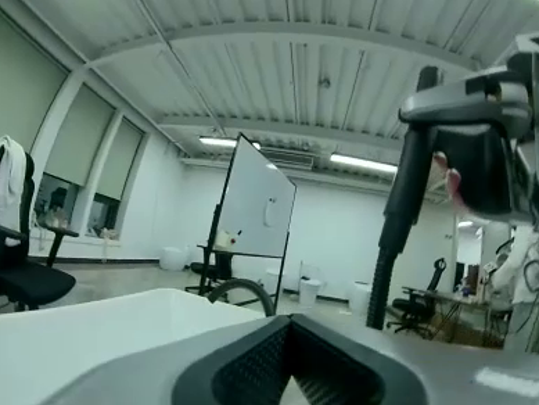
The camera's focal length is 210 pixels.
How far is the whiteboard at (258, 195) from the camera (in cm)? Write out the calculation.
Physical size ≈ 84.0 cm
Opposite edges: (247, 253), (266, 159)
Apparent size = √((266 − 247)² + (253 − 159)²) = 96 px
Depth = focal length × physical size ÷ apparent size = 210 × 84.0 ÷ 96 = 183.8 cm
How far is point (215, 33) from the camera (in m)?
1.546
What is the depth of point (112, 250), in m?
3.058
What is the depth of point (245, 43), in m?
1.807
